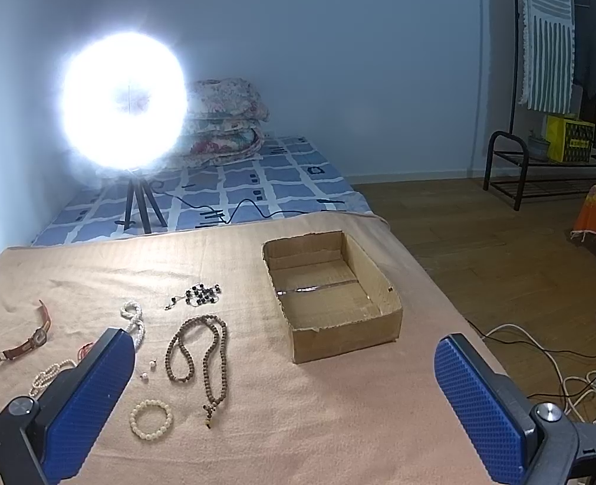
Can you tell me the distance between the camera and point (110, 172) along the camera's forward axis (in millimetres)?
1317

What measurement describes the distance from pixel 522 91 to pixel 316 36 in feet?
3.914

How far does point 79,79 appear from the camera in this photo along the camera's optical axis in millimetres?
661

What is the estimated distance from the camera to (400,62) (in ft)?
5.956

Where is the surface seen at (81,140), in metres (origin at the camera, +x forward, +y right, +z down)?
(0.725, -0.512, -0.237)

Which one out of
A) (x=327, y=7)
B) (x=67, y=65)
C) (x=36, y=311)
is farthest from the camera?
(x=327, y=7)

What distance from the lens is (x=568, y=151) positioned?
5.681 feet

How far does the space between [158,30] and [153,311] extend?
1.554 metres

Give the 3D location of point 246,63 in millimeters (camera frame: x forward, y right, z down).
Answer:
(1675, -259, -909)

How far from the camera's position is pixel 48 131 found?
979 mm

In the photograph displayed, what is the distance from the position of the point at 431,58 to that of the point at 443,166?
0.695 metres

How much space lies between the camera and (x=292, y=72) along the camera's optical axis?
1.745m

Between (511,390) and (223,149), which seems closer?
(511,390)

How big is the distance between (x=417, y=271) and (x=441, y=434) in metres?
0.374

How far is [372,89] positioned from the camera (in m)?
1.868

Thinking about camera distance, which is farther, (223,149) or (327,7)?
(327,7)

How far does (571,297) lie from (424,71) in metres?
1.472

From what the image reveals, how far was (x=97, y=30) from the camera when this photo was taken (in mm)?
1332

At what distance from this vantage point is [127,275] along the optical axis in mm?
689

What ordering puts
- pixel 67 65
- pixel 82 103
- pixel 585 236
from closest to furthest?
pixel 82 103 < pixel 67 65 < pixel 585 236

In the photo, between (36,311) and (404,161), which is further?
(404,161)

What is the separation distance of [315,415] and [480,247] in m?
1.278

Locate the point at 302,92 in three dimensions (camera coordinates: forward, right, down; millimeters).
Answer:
(1806, 27, -792)
